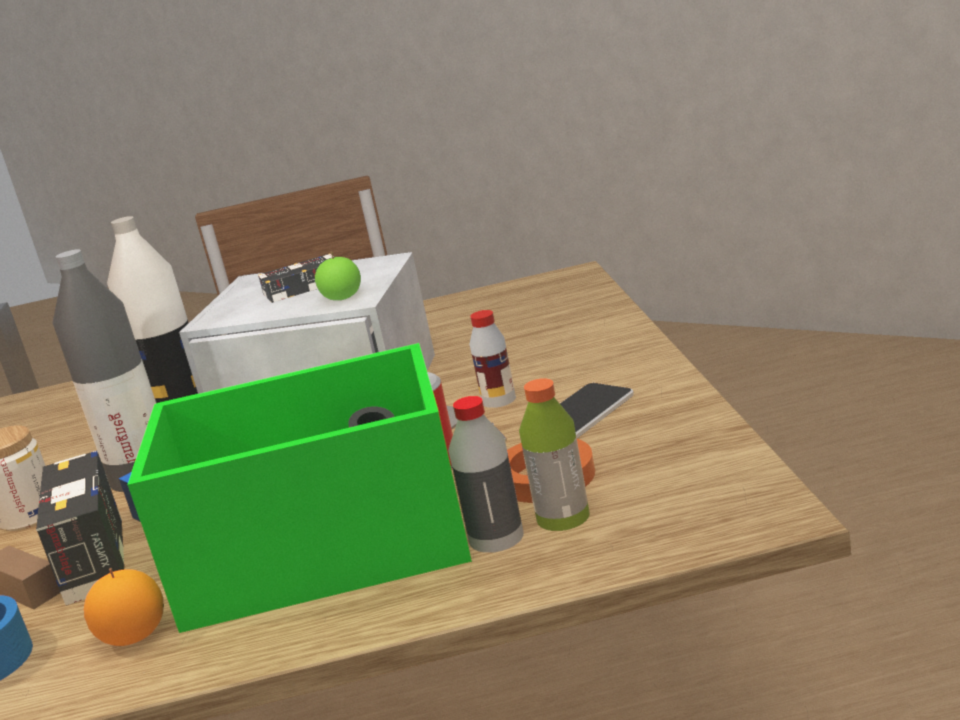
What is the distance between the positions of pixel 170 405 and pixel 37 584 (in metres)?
0.239

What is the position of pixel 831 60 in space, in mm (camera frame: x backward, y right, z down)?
(-3109, 970, -827)

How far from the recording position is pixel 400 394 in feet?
4.171

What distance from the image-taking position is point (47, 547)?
118.8cm

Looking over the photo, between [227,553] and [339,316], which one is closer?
[227,553]

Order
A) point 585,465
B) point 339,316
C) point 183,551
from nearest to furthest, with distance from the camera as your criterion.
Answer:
point 183,551, point 585,465, point 339,316

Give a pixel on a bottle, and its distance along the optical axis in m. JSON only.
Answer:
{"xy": [491, 361], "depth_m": 1.456}

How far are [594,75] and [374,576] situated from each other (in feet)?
8.901

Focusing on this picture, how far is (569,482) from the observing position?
3.758ft

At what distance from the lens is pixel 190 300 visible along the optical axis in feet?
16.850

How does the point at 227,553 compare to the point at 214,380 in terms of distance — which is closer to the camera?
the point at 227,553

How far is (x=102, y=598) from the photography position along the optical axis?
108.7 centimetres

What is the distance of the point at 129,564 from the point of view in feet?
4.178

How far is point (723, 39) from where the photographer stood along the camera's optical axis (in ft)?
10.709

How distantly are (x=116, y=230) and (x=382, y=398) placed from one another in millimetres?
494

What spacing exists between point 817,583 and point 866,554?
14.3 centimetres

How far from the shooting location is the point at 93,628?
1091 mm

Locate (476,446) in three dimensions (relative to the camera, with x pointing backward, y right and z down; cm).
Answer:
(-111.0, -0.3, 8.5)
